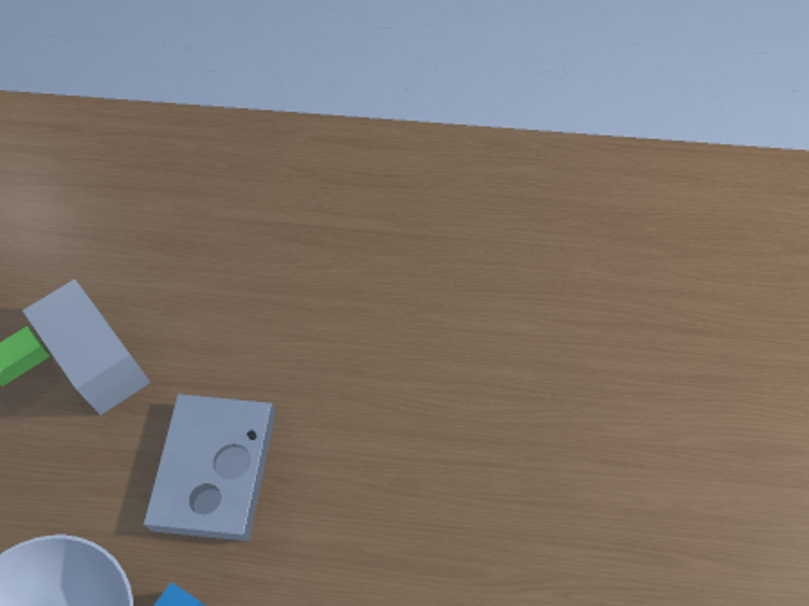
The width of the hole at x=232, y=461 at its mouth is 34 millimetres.
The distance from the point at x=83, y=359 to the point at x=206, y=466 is 146 millimetres.
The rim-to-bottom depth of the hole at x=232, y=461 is 8 millimetres.
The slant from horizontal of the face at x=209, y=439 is 0 degrees.
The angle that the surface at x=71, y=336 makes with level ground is 0 degrees.
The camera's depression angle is 59 degrees.
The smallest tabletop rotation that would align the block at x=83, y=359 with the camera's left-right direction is 53 degrees.
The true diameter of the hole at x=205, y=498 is 28 millimetres.
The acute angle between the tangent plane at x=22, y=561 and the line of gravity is 30 degrees.
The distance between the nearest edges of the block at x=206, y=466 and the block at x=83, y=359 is 41 millimetres.
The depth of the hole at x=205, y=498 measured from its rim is 17 millimetres.
